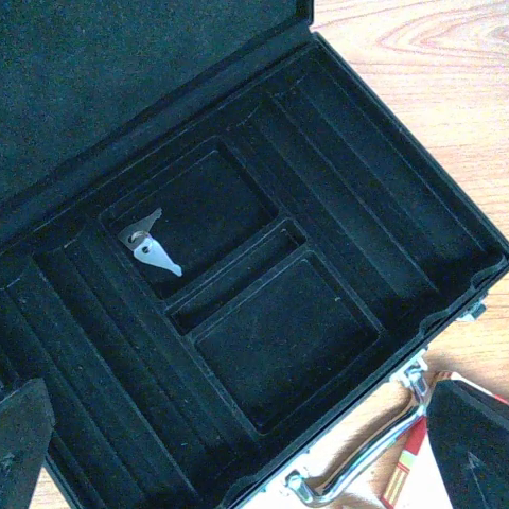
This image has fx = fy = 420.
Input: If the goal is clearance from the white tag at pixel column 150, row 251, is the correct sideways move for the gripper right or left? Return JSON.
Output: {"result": "right"}
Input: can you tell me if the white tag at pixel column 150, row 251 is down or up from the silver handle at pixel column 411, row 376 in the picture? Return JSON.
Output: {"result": "up"}
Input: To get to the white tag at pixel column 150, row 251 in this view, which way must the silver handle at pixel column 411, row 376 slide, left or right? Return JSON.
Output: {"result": "left"}
